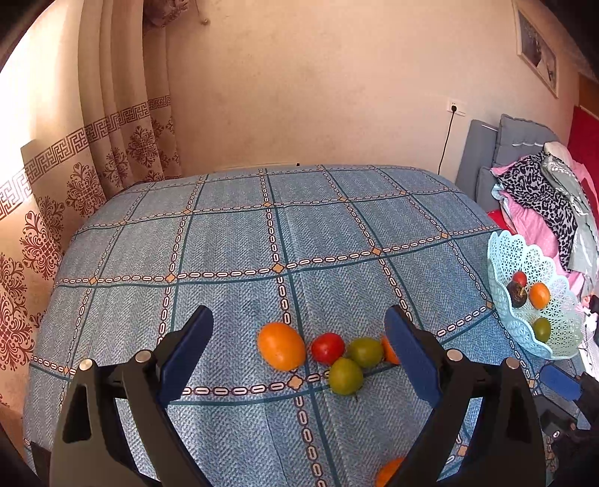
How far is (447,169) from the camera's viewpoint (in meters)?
1.250

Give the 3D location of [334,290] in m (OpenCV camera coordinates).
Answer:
(0.040, 0.048, 0.243)

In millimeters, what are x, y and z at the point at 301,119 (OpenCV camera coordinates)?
(23, -596, 971)

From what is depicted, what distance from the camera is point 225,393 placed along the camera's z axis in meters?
0.156

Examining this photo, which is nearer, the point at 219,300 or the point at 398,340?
the point at 398,340

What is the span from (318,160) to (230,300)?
1041mm

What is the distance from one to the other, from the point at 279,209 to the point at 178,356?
0.953 ft

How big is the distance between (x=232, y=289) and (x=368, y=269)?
0.157 metres

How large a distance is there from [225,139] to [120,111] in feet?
1.885

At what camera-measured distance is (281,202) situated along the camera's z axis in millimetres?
362

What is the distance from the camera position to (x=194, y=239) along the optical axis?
0.928 feet

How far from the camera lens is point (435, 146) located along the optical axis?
1133mm

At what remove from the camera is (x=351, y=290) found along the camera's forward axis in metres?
0.243

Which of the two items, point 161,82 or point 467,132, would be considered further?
point 467,132

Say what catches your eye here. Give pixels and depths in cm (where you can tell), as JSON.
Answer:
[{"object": "patterned curtain", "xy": [94, 157]}, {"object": "red tomato", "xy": [328, 347], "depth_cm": 17.2}, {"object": "orange fruit", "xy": [281, 345], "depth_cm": 16.7}, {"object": "blue checked tablecloth", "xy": [232, 240], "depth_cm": 29.0}]

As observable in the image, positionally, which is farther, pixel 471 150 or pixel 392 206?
pixel 471 150

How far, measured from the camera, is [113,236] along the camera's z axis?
11.06 inches

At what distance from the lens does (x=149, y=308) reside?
20.4 centimetres
